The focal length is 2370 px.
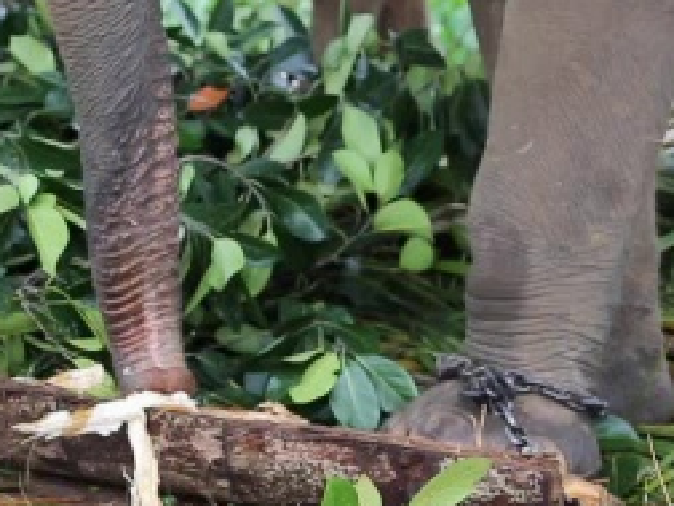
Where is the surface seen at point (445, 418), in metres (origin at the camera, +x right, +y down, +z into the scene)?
(0.17, 0.26, 3.79)

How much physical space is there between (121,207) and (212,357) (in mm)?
687

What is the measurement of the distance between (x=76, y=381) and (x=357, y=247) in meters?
0.96

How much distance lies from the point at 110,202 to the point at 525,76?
0.72 metres

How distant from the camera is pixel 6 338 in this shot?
4100 millimetres

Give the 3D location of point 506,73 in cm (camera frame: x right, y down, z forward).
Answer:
(27, -29, 378)

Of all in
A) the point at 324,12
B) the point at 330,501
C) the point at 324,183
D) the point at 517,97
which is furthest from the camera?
the point at 324,12

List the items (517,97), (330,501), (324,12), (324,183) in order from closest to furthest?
(330,501) → (517,97) → (324,183) → (324,12)

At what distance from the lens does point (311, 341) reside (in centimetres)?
408

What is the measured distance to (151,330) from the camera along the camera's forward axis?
139 inches

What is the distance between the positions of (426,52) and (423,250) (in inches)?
34.0

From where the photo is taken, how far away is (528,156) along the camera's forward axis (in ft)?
12.3

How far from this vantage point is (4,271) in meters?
4.20

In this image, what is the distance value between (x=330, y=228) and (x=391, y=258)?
347 millimetres

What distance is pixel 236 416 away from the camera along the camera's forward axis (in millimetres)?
3580

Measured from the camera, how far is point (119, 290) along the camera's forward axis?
11.5 ft

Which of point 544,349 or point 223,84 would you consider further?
point 223,84

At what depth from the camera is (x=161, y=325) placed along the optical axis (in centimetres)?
353

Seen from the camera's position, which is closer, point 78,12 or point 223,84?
point 78,12

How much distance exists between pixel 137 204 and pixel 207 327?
86 centimetres

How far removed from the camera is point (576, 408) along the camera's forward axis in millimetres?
3877

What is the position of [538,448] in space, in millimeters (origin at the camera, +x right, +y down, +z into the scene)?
(319, 309, 3770)
